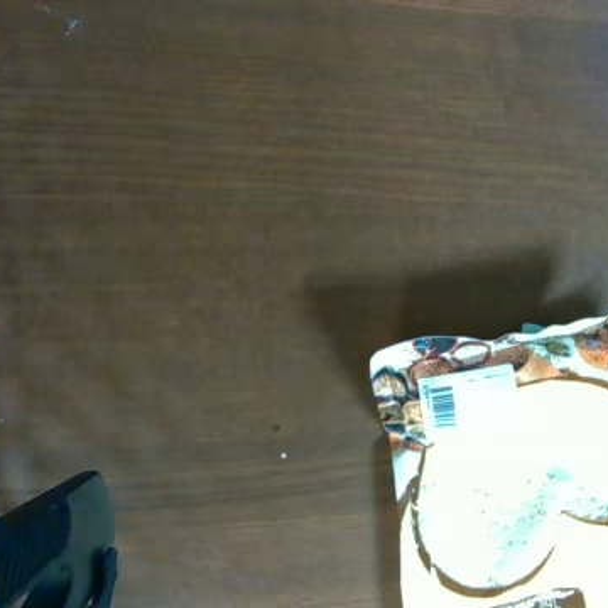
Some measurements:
Trimming one side off the image so that the small barcode near (x=443, y=404) is cut out, which side goes, the right or left?
1. left 2. right
Answer:
2.
Does the small barcode near (x=443, y=404) appear somewhere other than right of the photo's centre?
1. yes 2. no
Answer:
2.
